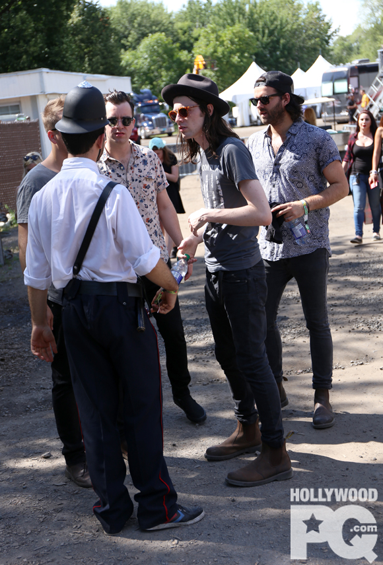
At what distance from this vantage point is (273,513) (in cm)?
271

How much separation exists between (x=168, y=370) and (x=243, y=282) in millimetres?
1183

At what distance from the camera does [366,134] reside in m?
8.45

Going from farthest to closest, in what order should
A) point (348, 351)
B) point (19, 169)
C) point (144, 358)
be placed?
1. point (19, 169)
2. point (348, 351)
3. point (144, 358)

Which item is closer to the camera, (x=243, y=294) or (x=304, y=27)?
(x=243, y=294)

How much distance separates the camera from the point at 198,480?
3.10 metres

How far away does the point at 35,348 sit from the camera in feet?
9.23

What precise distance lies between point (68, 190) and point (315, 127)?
74.3 inches

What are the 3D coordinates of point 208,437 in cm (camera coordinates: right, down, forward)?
(11, 102, 359)

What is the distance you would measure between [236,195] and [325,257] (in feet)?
2.93

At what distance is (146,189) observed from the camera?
3.54 meters

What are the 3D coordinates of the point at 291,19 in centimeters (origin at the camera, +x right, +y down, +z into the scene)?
(1410, -3710, 7744)

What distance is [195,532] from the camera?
2.59 meters

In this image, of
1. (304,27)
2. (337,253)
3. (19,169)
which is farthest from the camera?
(304,27)

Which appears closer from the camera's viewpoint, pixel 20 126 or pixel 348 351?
pixel 348 351

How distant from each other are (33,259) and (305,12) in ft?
290

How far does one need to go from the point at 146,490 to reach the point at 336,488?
1020 mm

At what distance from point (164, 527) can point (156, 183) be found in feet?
6.92

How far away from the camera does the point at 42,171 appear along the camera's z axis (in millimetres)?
3029

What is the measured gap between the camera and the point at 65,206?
2.34m

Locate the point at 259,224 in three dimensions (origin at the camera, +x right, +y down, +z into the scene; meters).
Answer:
(0.35, -0.29, 2.79)

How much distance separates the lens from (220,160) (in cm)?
286

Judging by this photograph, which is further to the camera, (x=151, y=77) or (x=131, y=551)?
(x=151, y=77)
